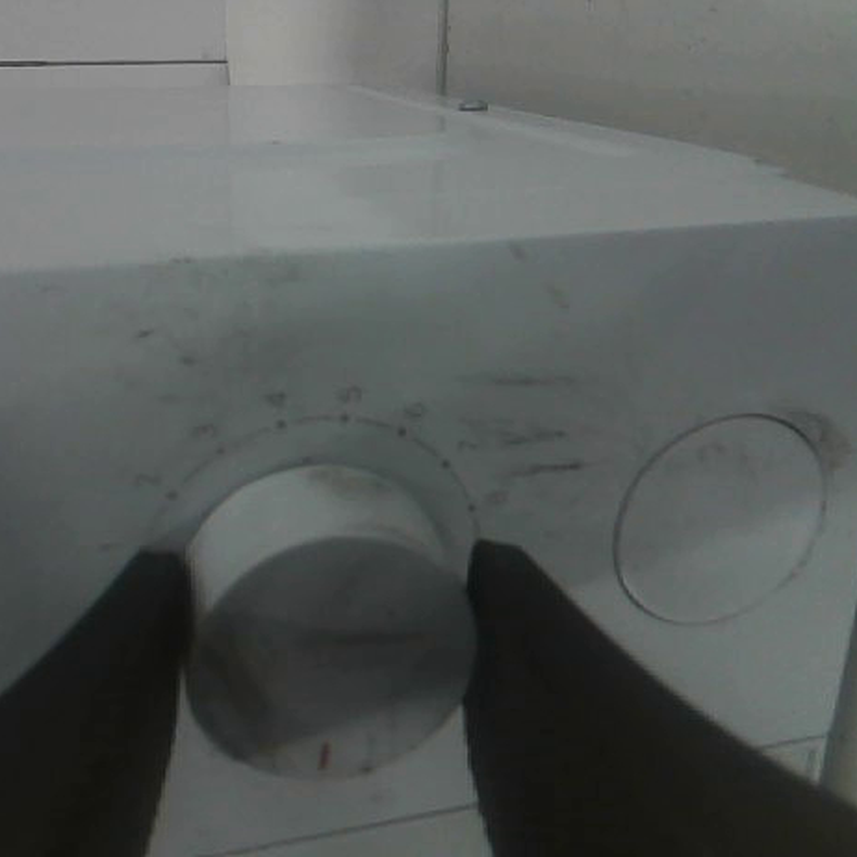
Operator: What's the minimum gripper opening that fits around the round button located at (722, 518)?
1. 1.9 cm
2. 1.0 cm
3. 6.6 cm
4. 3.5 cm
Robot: 4.
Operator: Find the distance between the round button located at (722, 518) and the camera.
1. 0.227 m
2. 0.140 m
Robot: 2.
